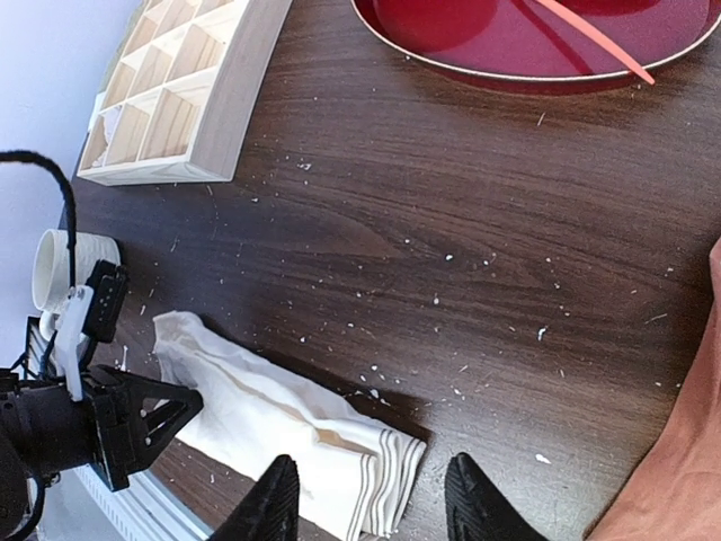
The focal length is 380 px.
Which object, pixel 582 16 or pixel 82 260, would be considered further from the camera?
pixel 82 260

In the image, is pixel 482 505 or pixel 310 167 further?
pixel 310 167

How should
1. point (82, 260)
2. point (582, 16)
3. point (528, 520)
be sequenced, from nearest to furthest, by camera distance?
point (528, 520)
point (582, 16)
point (82, 260)

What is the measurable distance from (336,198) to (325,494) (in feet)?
0.62

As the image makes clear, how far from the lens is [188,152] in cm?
26.3

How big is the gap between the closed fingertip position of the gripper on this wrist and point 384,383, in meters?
0.13

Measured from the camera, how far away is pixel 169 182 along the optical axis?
1.151ft

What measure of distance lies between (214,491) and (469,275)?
26.7 cm

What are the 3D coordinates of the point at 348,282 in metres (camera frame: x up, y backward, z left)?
(-0.009, -0.241, 0.011)

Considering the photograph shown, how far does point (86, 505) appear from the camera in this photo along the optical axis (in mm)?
370

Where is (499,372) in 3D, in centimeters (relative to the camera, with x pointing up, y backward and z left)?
(-5.6, -19.2, -7.2)

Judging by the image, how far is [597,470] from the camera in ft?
0.52

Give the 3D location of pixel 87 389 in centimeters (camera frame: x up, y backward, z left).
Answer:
(-7.4, -18.4, 17.1)

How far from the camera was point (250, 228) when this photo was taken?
0.939 ft

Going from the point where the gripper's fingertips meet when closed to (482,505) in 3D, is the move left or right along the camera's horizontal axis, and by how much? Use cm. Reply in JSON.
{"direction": "right", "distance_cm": 2.2}

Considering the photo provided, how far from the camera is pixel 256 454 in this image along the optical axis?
0.781 feet

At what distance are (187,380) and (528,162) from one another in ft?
0.95

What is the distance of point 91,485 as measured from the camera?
1.192ft

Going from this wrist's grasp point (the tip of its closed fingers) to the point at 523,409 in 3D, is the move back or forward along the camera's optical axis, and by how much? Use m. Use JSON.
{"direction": "forward", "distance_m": 0.090}

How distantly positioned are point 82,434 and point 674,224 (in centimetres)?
36.6

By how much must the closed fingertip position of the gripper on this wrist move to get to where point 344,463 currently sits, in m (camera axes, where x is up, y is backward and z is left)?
(-0.055, -0.104, 0.014)

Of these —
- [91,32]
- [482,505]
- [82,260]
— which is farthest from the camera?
[91,32]

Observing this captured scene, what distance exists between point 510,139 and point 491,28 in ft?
0.30

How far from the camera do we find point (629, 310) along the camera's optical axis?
0.17 meters

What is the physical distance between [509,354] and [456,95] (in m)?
0.16

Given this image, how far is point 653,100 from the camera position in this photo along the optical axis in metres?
0.17
